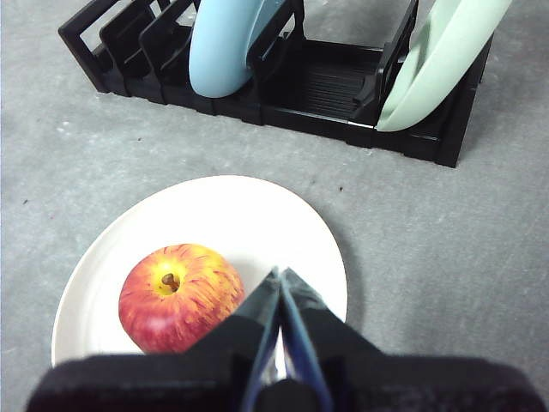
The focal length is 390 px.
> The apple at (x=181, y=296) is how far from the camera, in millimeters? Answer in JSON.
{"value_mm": 215}
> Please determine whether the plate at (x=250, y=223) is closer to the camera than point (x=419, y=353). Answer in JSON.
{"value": false}
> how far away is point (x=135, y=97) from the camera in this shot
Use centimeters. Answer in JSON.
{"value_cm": 43.6}
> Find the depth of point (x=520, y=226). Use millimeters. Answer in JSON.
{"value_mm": 274}
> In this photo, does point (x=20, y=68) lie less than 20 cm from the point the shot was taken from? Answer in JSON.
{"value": false}
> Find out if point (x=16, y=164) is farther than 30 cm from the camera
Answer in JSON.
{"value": true}
